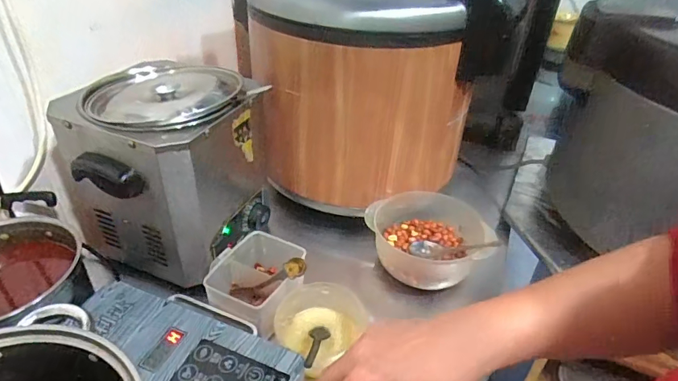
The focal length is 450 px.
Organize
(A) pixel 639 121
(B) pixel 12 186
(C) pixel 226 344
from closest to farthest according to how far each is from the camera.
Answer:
(C) pixel 226 344, (A) pixel 639 121, (B) pixel 12 186

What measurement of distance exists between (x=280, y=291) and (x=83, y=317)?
0.223 m

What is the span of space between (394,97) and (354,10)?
0.446 feet

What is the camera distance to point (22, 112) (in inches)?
25.24

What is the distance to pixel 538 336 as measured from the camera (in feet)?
1.033

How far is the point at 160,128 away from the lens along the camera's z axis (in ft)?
1.751

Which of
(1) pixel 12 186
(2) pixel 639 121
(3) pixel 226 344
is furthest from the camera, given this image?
(1) pixel 12 186

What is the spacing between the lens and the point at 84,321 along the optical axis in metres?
0.401

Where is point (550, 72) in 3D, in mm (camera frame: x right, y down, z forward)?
(1047, -583, 2217)

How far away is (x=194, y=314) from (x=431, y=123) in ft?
1.427

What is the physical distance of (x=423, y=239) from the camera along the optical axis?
0.720 metres

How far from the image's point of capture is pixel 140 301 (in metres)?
0.550

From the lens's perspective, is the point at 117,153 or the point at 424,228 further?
the point at 424,228

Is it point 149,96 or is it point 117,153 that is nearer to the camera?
point 117,153

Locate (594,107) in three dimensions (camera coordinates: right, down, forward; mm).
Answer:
(359, -117, 632)

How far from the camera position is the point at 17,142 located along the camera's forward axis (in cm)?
64.8

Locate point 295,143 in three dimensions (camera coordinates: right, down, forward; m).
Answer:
(-0.069, -0.075, 0.715)

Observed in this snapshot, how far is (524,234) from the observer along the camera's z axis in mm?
752

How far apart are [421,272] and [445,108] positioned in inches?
9.89

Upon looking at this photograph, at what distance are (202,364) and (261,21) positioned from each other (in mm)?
461

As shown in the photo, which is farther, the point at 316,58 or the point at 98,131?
the point at 316,58

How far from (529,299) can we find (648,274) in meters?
0.087

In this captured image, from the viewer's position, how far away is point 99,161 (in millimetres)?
540
